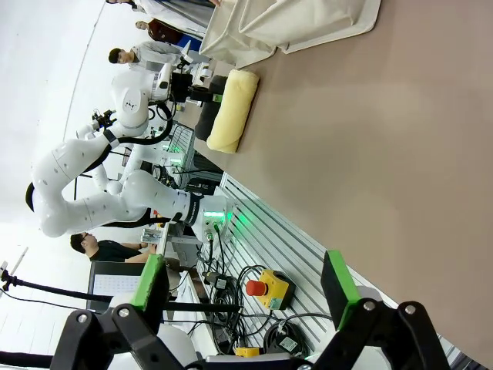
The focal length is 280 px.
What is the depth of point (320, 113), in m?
0.43
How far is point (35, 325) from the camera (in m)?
2.44
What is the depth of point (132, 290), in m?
1.12
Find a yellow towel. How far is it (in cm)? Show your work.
Position in the image: (242, 82)
Edge pixels: (220, 150), (246, 71)
Apparent span = √((246 - 220)² + (150 - 71)²) = 83 px
Actual span ≈ 20.6 cm
Distance from the camera = focal length · actual span / apparent span = 280 · 20.6 / 83 = 69.5 cm
